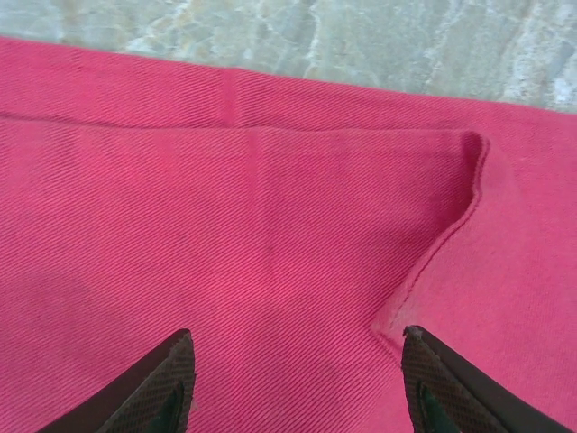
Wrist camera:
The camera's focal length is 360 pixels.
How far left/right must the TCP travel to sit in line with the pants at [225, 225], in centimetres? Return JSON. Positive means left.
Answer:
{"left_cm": 3.2}
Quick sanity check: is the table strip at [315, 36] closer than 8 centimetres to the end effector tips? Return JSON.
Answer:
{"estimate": false}
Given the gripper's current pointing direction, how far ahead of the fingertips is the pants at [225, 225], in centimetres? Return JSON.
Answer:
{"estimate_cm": 7.3}
